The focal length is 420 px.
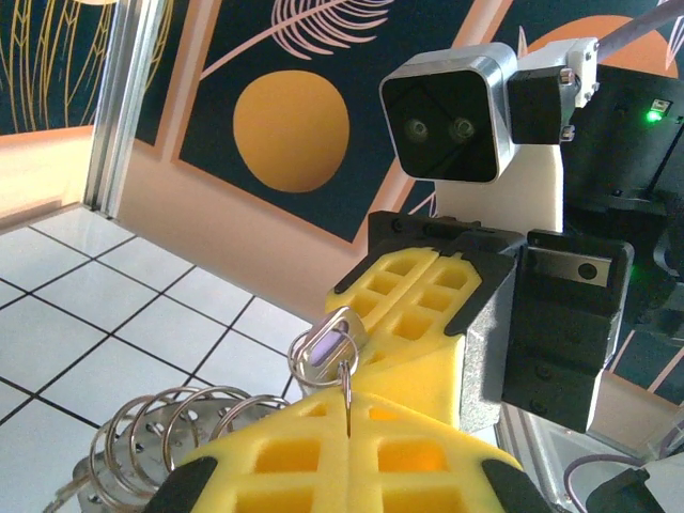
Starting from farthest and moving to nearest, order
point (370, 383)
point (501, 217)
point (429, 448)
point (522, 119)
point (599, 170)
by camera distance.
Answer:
point (599, 170)
point (501, 217)
point (522, 119)
point (370, 383)
point (429, 448)

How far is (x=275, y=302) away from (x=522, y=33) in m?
0.536

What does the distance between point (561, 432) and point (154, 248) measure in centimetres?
69.8

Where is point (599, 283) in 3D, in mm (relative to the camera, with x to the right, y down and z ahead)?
(90, 9, 146)

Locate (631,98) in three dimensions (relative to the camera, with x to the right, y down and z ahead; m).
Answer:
(0.127, -0.070, 0.182)

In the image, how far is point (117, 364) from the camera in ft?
1.411

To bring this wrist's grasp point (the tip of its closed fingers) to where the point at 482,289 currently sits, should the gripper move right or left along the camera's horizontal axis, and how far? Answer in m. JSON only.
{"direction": "right", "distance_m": 0.042}

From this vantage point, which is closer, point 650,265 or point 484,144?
point 484,144

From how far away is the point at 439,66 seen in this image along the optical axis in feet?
0.451

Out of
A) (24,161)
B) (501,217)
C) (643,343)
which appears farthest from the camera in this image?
(643,343)

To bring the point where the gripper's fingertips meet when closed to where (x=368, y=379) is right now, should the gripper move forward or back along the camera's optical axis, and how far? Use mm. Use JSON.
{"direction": "forward", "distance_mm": 19}

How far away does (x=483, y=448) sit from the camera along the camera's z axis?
0.067 metres

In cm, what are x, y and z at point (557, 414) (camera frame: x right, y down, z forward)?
(8.0, 5.7, 15.4)

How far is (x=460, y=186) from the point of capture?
0.582 feet

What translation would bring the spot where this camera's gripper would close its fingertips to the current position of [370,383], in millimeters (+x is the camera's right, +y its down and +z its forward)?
(7, -1, 19)

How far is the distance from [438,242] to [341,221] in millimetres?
508

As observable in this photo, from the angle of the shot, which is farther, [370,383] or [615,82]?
[615,82]

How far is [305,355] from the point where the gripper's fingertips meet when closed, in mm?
19

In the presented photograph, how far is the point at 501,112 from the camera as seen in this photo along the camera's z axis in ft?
0.449

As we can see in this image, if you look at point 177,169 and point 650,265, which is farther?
point 177,169

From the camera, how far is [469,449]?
0.219 ft

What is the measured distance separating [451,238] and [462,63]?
6.3 centimetres

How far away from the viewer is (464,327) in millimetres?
117

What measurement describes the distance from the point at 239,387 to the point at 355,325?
0.396 metres

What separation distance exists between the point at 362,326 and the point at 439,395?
0.029 m

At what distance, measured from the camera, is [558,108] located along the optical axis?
0.131 metres

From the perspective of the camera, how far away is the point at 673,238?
0.682 feet
